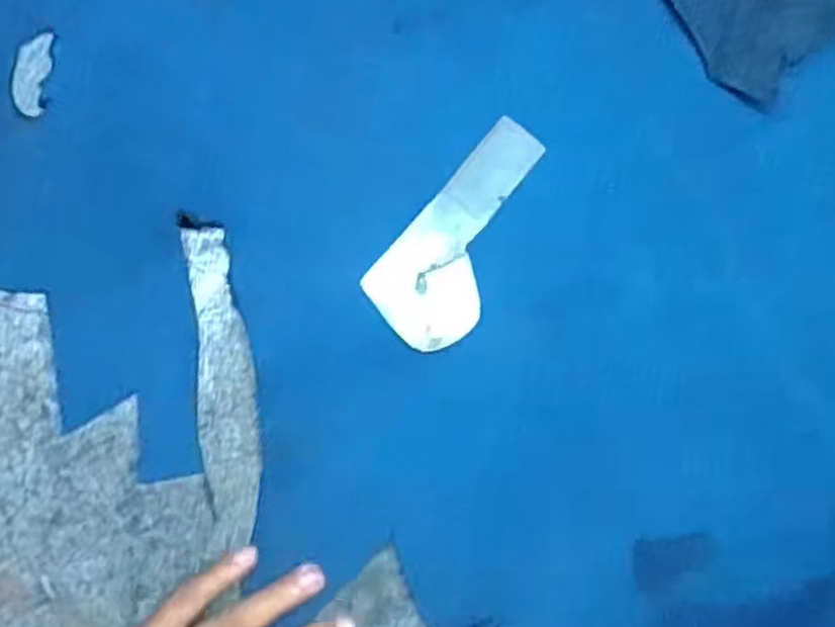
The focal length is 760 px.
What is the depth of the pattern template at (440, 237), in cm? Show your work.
Edge pixels: (545, 150), (390, 328)
Physical span ~ 13.4 cm
Apparent span = sqrt((545 - 390)**2 + (328 - 150)**2) = 236 px
Distance = focal length * physical span / apparent span = 760 * 13.4 / 236 = 43.2 cm
